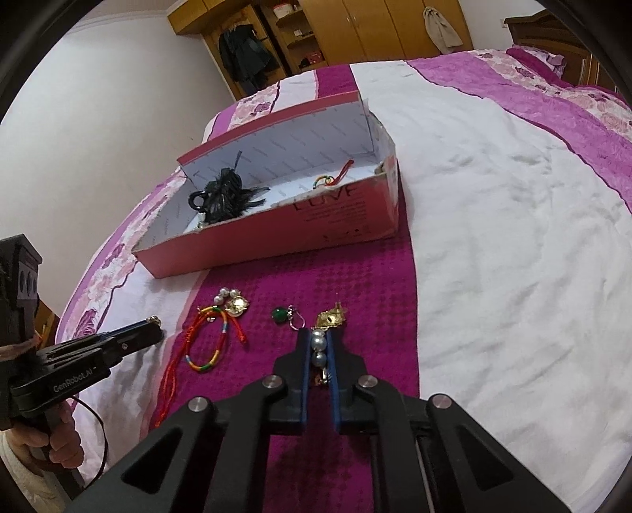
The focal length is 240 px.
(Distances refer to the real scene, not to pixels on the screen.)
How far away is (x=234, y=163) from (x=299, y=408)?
1.038 ft

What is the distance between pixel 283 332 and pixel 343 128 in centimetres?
23.3

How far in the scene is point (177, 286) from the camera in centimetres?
21.6

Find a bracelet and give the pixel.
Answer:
(209, 343)

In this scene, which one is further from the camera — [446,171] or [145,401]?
[446,171]

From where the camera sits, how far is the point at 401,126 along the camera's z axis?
298mm

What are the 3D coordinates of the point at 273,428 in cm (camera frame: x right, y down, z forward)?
(-1.3, 4.6, 6.1)

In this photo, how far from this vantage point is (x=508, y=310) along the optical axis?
0.095 m

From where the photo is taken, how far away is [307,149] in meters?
0.273

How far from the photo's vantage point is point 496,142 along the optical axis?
0.193m

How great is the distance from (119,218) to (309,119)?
177.9cm

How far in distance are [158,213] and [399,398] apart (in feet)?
1.054

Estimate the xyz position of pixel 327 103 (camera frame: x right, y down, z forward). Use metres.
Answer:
(0.013, -0.187, 0.218)

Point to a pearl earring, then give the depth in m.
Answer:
(320, 347), 0.106 m

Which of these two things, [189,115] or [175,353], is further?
[189,115]

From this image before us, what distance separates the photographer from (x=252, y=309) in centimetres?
15.9

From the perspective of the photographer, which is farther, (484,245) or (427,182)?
(427,182)

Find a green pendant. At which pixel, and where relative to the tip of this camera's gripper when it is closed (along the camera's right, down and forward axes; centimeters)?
(281, 315), offset (-2.2, -1.1, 1.5)

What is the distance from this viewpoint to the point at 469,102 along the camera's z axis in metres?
0.327

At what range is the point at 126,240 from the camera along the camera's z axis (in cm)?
42.9
